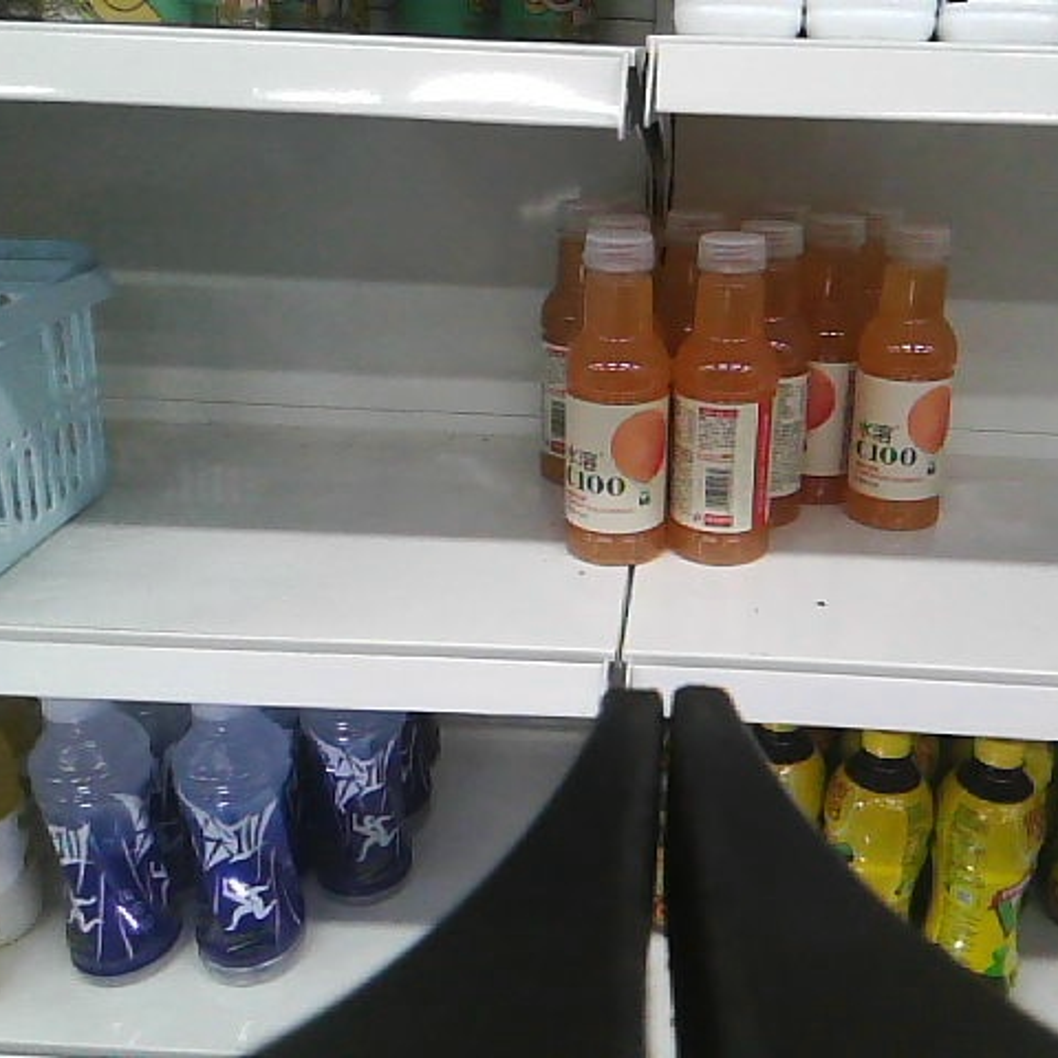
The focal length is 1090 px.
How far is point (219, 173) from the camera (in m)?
0.816
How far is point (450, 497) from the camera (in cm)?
75.8
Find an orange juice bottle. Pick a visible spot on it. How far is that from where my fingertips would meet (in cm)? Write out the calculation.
Where the fingertips would meet: at (667, 766), depth ≈ 12.0 cm
Orange juice bottle: at (726, 364), depth ≈ 62.8 cm
Forward = object depth - fingertip depth = 62.8 - 12.0 = 50.8 cm
Right of the fingertips ≈ 3.4 cm
Down from the fingertips ≈ -10.5 cm
Total distance = √(forward² + right² + down²) = √(50.8² + 3.4² + (-10.5)²) = 52.0 cm
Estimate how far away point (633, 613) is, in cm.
61.1
